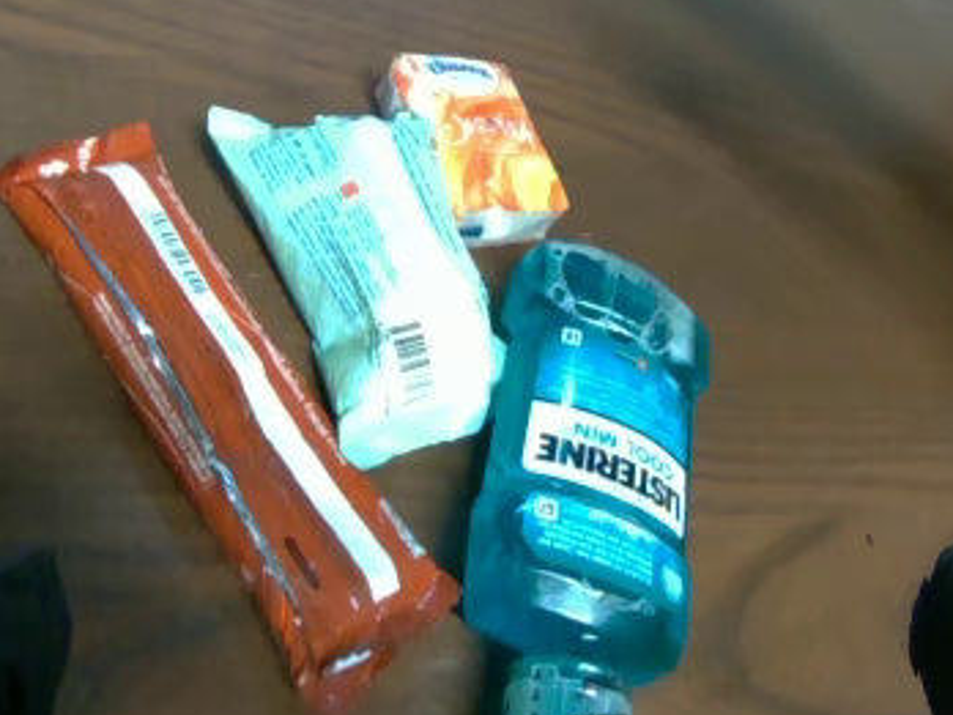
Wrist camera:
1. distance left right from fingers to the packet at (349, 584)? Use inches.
1.4 inches left.
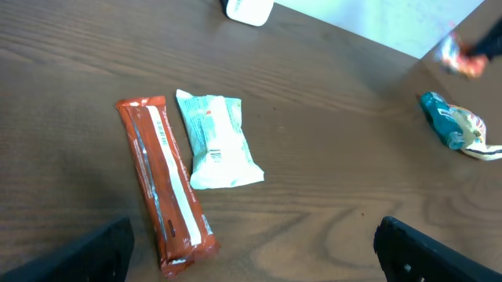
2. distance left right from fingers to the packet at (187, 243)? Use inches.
2.1 inches left.
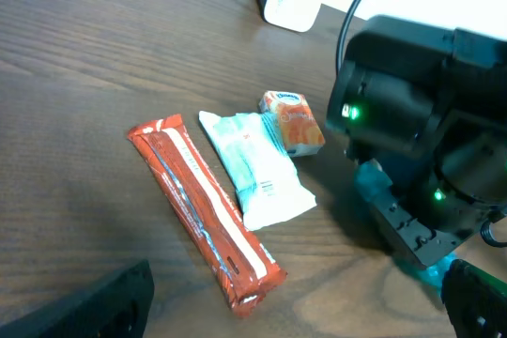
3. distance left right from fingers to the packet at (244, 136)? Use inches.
1.8 inches left.
